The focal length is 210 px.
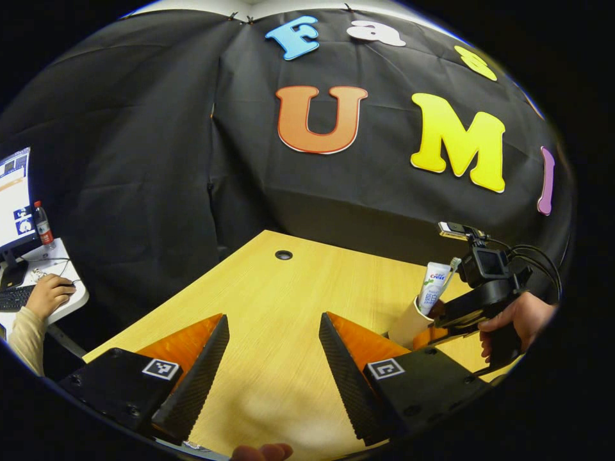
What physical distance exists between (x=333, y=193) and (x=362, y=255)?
237 mm

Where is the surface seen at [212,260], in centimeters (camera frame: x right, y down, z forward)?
(-40.6, 14.7, 79.7)

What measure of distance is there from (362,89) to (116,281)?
1114 millimetres

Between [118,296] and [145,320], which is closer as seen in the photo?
[145,320]

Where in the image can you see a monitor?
(2, 202)

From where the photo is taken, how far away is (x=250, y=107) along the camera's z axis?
0.567 metres

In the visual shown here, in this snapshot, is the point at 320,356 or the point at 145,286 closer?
the point at 320,356

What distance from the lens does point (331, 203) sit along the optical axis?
62.0cm

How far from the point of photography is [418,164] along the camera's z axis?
1.664 ft

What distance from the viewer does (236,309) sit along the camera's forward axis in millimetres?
347

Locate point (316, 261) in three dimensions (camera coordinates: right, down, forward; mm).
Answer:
(25, 97, 556)

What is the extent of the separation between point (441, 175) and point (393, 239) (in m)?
0.273

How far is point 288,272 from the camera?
492 mm

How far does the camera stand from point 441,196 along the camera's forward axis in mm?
507

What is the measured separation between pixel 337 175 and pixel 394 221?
0.232m

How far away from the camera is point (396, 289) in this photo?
0.465 m

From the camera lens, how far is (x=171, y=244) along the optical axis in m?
0.618

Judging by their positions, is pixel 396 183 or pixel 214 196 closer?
pixel 396 183

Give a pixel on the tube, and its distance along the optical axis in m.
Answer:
[432, 289], 0.254 m

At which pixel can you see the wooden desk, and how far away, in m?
(266,294), 0.405 m
